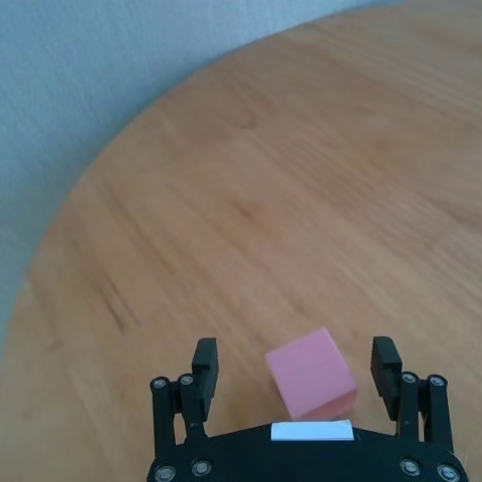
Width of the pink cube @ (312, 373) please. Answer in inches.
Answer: about 1.2 in
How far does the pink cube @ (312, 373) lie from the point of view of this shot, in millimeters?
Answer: about 165 mm
